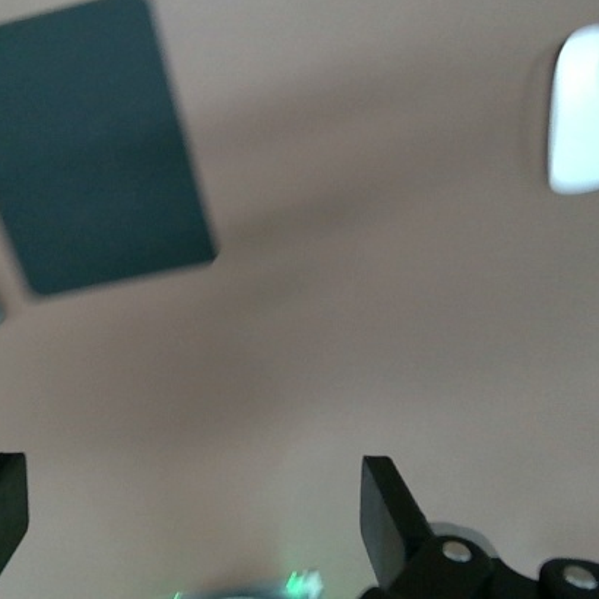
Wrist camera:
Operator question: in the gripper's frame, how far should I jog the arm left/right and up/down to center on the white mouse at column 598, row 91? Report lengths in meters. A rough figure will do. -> Right 0.27 meters; up 0.16 meters
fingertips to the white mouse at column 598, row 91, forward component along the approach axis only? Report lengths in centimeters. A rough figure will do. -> 24 centimeters
